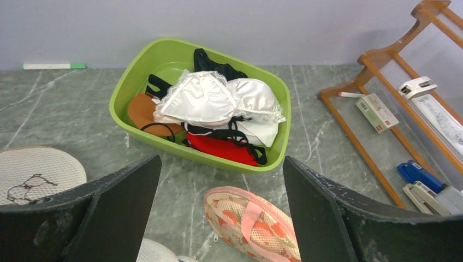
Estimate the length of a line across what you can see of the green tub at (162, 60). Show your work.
Real span ≈ 36.2 cm
Edge pixels: (121, 78), (289, 134)
Apparent span = sqrt((289 - 121)^2 + (134 - 78)^2) = 177 px
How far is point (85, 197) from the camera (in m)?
0.08
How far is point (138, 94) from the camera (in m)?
0.51
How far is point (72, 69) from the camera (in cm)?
54.2
